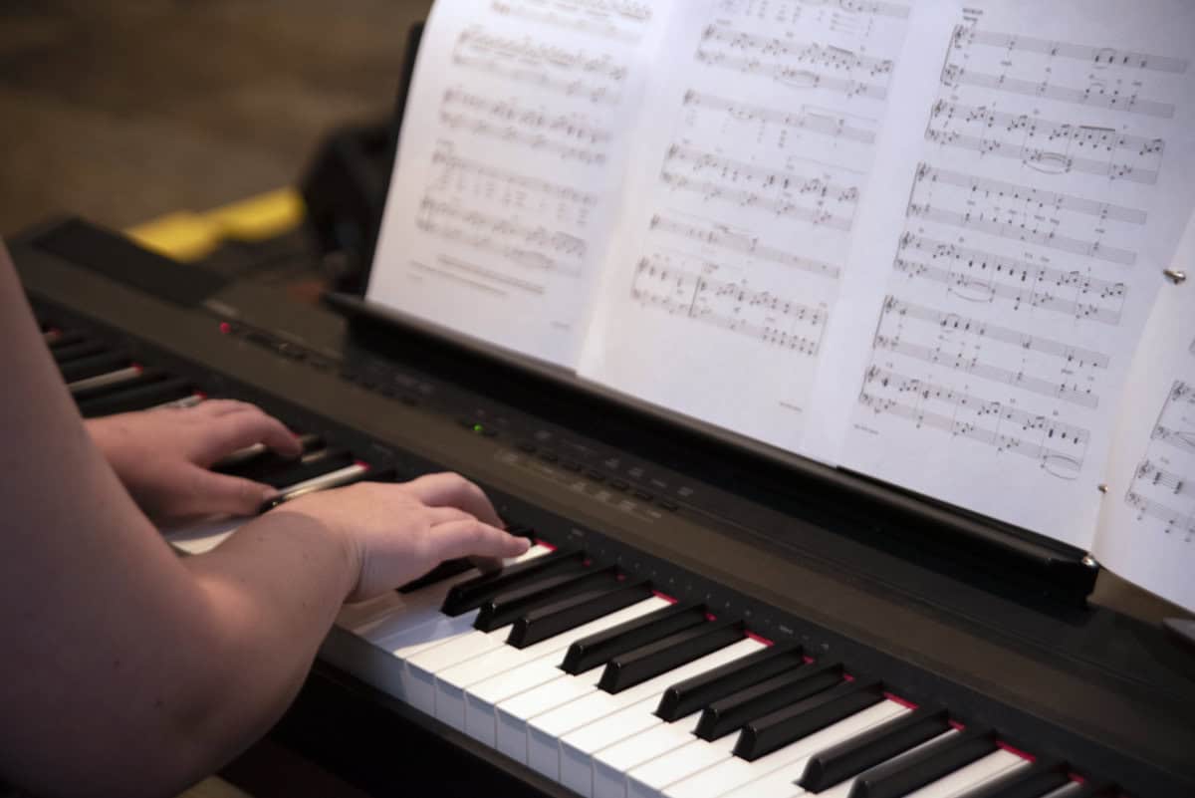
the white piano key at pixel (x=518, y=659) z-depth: 117 cm.
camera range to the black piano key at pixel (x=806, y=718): 111 cm.
